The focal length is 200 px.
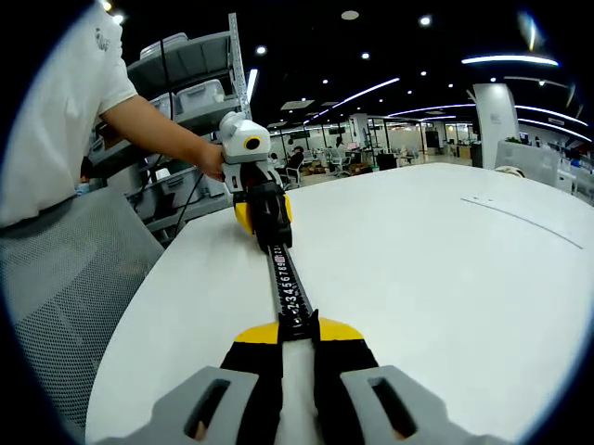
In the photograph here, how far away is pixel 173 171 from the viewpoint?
1166mm

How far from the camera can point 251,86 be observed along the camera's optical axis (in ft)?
9.771

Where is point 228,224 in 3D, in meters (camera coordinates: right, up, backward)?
(-0.155, 0.010, -0.407)

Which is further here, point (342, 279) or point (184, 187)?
point (184, 187)

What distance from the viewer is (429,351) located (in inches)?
3.17

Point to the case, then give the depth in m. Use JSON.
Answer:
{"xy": [267, 216], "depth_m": 0.236}

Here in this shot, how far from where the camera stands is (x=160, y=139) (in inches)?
10.91

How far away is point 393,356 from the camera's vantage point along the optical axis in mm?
88

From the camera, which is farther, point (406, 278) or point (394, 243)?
point (394, 243)

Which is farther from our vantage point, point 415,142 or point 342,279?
point 415,142

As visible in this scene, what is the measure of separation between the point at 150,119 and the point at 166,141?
0.063 m

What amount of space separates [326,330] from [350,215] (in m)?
0.248

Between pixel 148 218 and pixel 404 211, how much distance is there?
4.956 ft

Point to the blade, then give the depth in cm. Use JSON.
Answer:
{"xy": [289, 290], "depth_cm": 15.2}

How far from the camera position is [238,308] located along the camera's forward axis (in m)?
0.157

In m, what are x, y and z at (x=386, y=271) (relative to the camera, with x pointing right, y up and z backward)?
(0.079, -0.038, -0.165)

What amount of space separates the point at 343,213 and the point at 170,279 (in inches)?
11.54

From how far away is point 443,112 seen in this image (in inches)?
172.86

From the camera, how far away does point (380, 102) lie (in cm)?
490.2
